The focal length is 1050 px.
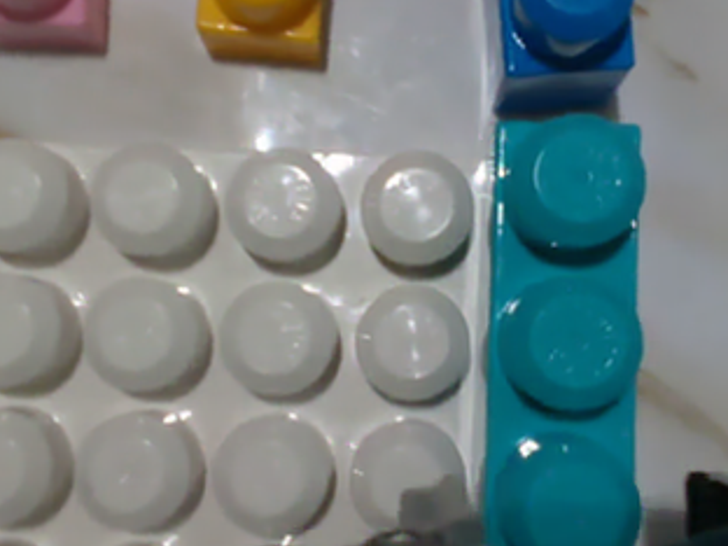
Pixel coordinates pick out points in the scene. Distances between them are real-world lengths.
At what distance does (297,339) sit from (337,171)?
0.146 feet

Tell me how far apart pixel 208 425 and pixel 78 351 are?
0.120 ft

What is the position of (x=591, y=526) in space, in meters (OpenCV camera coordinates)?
(0.045, 0.050, 0.208)

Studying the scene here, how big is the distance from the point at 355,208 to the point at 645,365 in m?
0.089

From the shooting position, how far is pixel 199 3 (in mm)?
270

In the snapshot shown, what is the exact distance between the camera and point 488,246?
0.785ft

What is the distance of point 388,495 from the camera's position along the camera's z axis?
0.800 ft

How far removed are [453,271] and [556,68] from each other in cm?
5.4

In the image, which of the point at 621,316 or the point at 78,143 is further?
the point at 78,143

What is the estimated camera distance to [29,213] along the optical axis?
0.247 meters

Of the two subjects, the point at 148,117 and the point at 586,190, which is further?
the point at 148,117

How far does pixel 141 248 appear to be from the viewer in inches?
9.78

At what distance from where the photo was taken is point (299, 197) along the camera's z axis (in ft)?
0.806

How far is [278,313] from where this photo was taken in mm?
246

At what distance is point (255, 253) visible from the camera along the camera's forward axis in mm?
250

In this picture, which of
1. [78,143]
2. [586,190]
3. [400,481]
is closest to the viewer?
[586,190]

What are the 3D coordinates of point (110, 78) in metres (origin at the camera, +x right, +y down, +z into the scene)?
(-0.069, -0.053, 0.291)

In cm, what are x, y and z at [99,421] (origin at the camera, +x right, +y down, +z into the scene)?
(-6.4, 3.6, 25.9)

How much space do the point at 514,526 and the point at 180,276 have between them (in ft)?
0.340

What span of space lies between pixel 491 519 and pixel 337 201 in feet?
0.267

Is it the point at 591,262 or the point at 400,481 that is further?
the point at 400,481

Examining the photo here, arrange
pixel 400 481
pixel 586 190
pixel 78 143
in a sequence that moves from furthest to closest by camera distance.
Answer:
1. pixel 78 143
2. pixel 400 481
3. pixel 586 190

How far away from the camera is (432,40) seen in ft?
0.949
